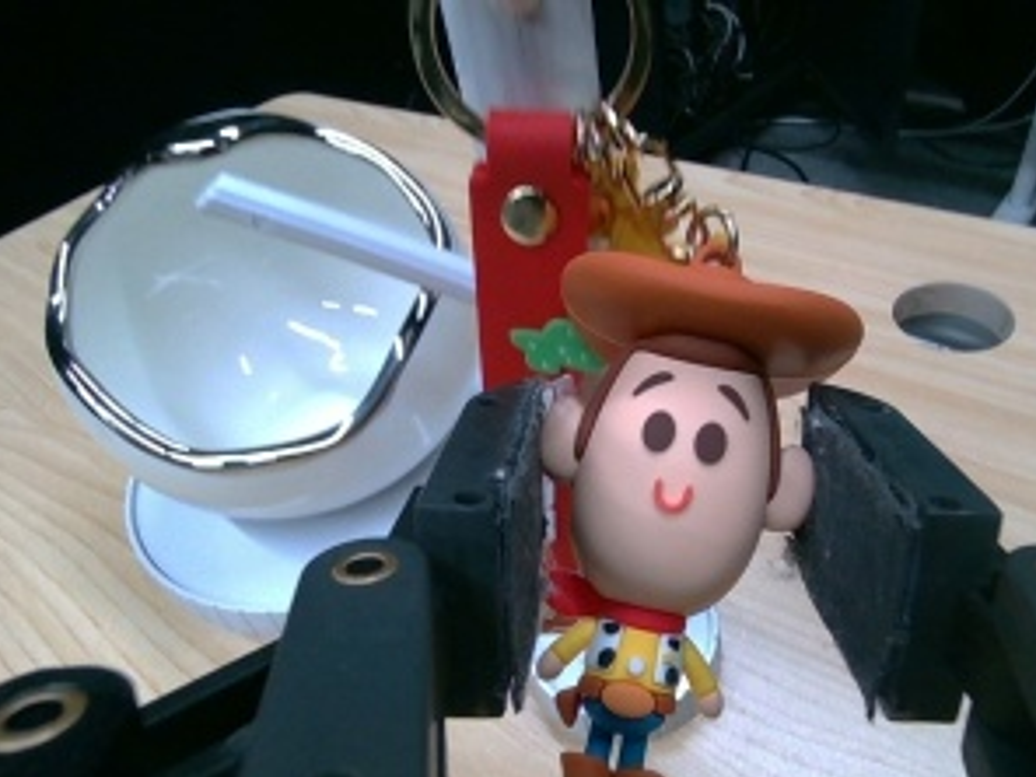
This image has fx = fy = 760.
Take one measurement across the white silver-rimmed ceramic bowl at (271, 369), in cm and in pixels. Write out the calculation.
True size ≈ 12.9 cm
Opposite edges: (134, 168), (402, 477)
Size in the image = √((402 − 134)² + (477 − 168)²) = 409 px
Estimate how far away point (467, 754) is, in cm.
21.7
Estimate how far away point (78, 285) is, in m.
0.240
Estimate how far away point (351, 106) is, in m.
0.580
